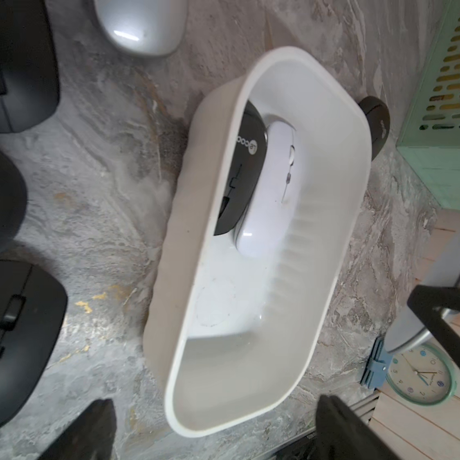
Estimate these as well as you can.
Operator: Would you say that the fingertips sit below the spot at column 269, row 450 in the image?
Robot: No
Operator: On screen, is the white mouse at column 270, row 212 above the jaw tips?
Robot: Yes
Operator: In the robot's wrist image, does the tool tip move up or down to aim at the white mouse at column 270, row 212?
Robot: Up
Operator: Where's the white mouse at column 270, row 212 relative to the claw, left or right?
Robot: Right
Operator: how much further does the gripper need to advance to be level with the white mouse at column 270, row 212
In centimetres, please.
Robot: 15.9 cm
